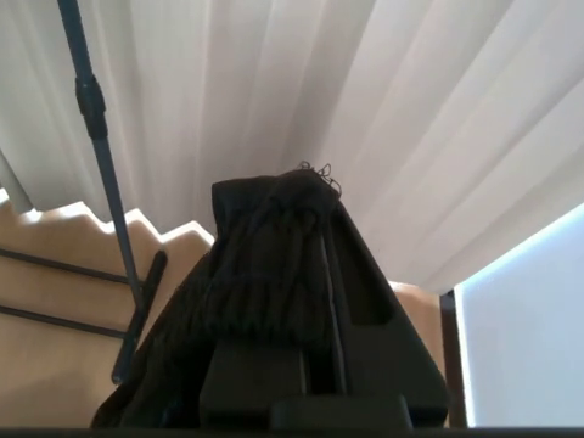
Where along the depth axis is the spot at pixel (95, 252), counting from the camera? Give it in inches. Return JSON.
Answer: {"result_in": 48.9}
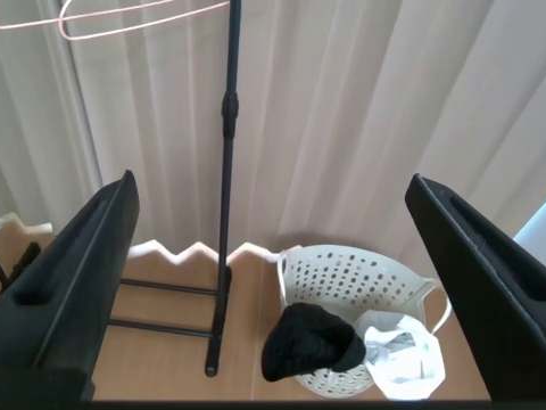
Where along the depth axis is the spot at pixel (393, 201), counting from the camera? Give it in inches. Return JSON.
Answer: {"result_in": 50.1}
